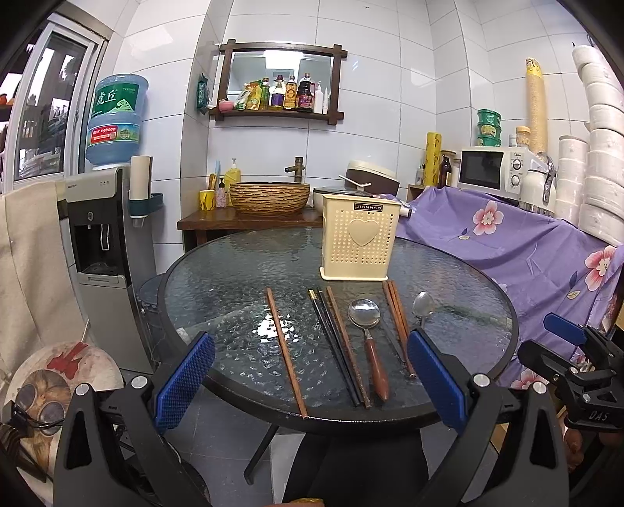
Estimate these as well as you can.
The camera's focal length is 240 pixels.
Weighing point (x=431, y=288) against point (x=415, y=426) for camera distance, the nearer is point (x=415, y=426).
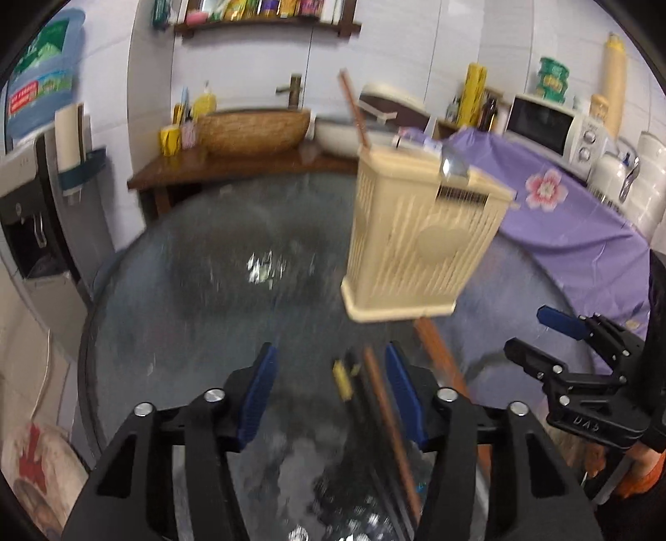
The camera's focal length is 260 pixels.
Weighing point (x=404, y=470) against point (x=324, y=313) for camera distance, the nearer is point (x=404, y=470).
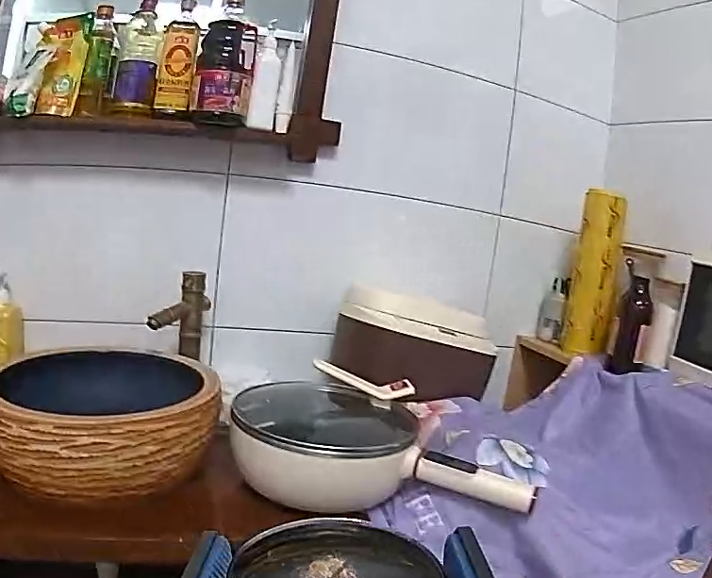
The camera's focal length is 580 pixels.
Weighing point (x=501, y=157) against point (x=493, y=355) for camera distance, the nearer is point (x=493, y=355).
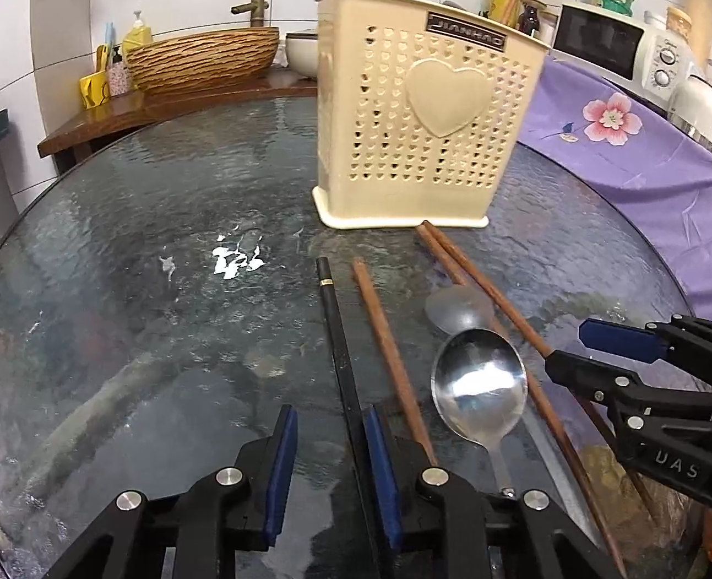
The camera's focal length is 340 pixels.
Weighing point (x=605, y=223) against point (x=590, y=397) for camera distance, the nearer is point (x=590, y=397).
